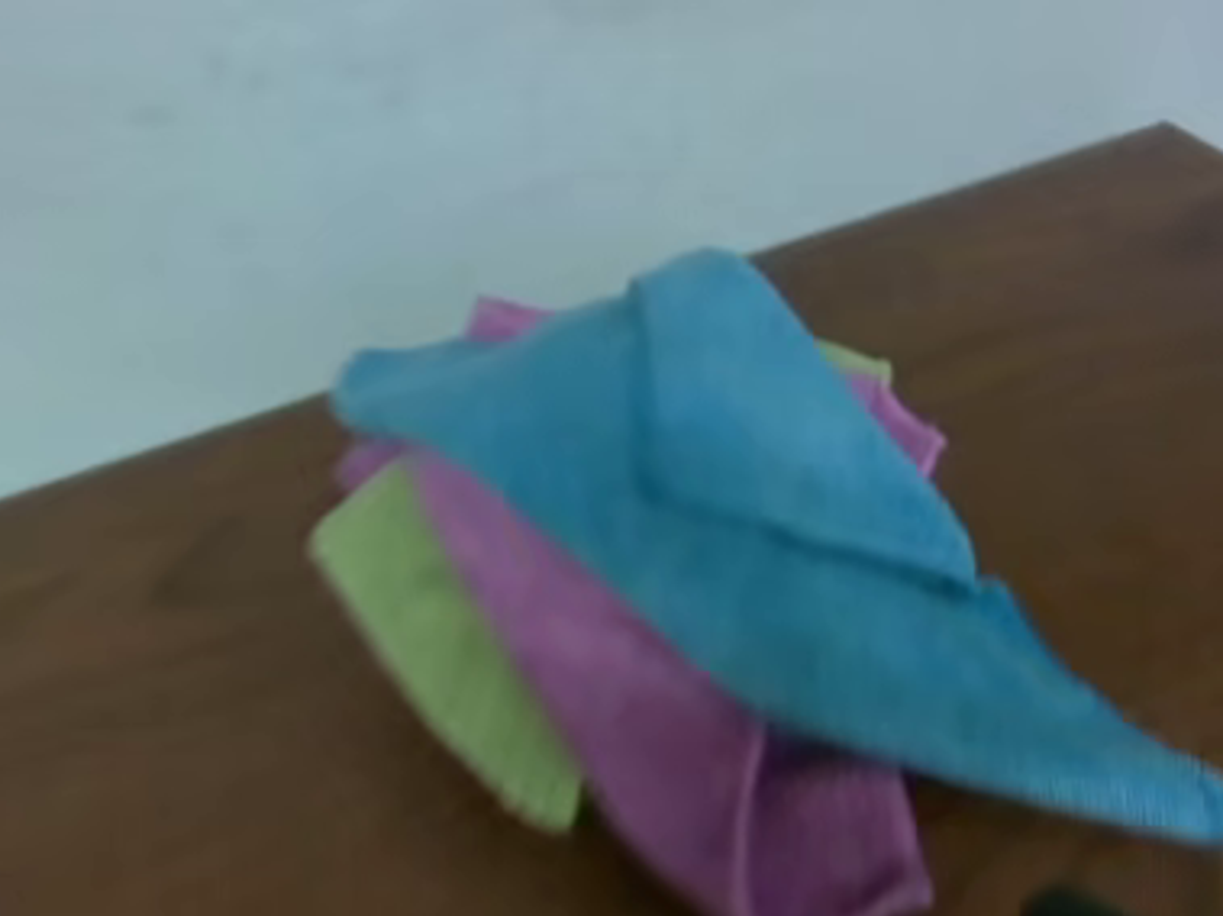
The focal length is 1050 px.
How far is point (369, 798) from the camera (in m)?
0.349
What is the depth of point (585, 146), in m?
0.473
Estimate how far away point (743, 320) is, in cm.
35.9
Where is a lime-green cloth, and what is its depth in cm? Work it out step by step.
Pixel: (379, 553)
Edge pixels: (351, 499), (543, 827)
Size in pixels = √((543 - 351)² + (827 - 499)²) = 380 px
Real size ≈ 13.0 cm
Depth = focal length × real size / size in pixels = 1050 × 13.0 / 380 = 35.9 cm
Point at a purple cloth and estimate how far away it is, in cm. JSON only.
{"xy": [766, 820], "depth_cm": 30.5}
